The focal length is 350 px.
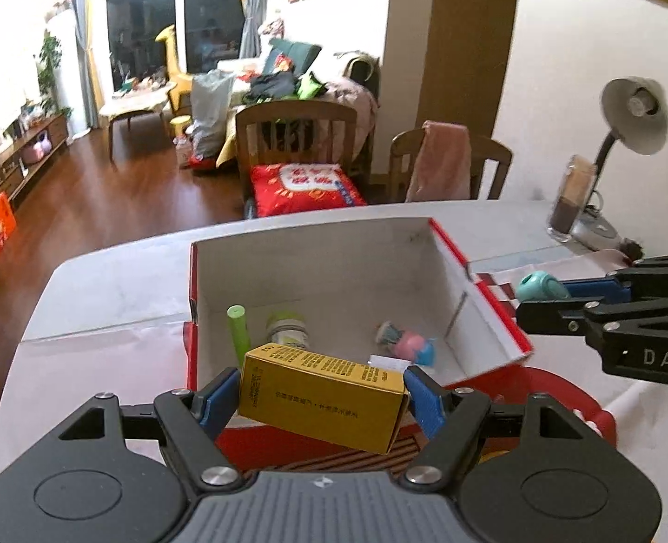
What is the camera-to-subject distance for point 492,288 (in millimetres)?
477

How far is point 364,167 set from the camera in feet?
7.274

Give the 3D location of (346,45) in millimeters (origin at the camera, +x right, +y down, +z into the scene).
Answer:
(106, -1660, 2168)

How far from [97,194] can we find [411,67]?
94.04 inches

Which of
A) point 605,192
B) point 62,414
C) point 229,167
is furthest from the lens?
point 229,167

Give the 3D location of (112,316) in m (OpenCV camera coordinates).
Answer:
(-0.292, 0.056, 0.390)

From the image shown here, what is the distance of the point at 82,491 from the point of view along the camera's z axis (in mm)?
42

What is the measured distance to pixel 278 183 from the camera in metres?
1.092

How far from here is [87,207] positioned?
6.622 ft

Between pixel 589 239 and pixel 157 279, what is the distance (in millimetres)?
829

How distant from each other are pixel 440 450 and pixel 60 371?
0.439m

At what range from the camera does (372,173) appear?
2.314 meters

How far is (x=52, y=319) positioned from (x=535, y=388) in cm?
64.2

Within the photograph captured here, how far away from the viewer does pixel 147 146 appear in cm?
289.1

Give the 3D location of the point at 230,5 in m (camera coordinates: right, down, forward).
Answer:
(-1.264, -3.433, 3.337)

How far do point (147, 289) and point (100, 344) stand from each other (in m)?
0.107

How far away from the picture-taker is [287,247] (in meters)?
0.382

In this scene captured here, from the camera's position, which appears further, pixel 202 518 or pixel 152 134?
pixel 152 134

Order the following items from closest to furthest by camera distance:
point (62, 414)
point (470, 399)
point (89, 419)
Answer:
point (89, 419)
point (470, 399)
point (62, 414)

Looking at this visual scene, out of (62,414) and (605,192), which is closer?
(62,414)

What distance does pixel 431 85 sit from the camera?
198.3 cm

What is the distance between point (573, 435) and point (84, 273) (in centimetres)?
59.6

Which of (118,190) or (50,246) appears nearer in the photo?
(50,246)
